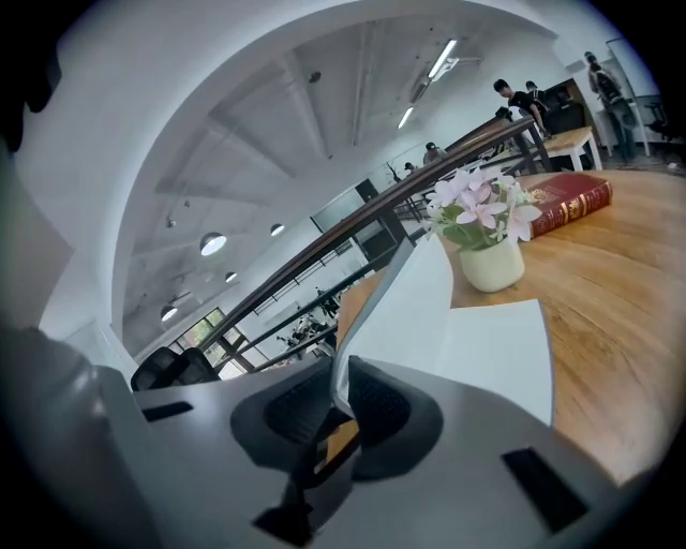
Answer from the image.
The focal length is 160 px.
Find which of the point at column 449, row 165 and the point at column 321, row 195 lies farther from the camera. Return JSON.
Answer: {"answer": "point at column 321, row 195"}
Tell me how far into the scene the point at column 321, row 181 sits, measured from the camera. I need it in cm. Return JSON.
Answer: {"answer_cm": 482}
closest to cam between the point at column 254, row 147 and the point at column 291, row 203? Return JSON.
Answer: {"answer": "point at column 254, row 147"}
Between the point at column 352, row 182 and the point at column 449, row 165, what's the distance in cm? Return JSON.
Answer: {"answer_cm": 515}
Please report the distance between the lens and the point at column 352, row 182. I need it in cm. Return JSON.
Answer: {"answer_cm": 496}
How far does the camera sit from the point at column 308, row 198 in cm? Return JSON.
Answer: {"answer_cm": 504}
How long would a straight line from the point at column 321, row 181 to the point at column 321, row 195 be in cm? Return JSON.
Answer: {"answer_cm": 46}
